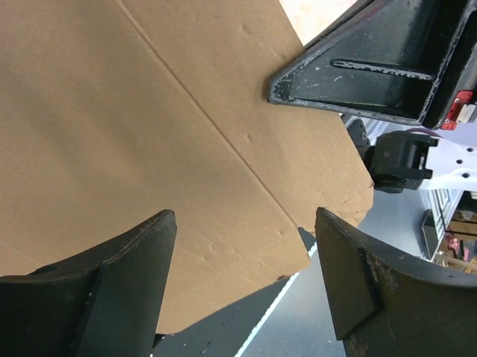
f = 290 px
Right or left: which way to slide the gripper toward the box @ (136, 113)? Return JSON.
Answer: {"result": "left"}
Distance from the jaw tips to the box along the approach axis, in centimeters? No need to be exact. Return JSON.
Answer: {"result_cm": 4}
